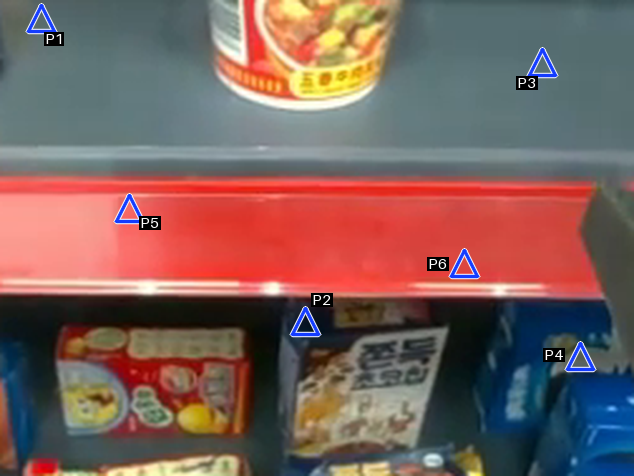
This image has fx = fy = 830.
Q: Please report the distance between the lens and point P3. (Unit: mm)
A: 352 mm.
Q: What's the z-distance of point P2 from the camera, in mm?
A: 596 mm.
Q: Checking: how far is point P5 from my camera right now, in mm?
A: 278 mm.
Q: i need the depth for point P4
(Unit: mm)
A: 672 mm.
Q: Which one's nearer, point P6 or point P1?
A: Point P6.
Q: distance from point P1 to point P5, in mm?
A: 128 mm.
